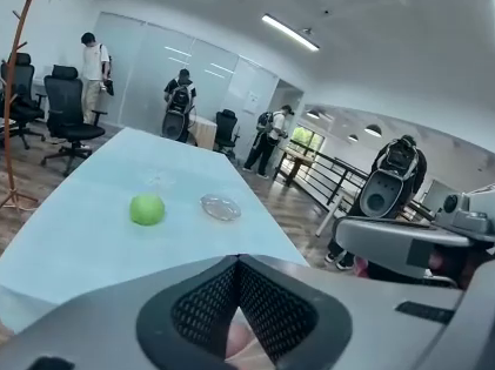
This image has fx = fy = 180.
Q1. Teleop here, how wide is the vegetable so I can set the jaws (cm)?
A1. 9.7

Q2. How much distance separates the camera from the vegetable (cm)?
A2. 44.0

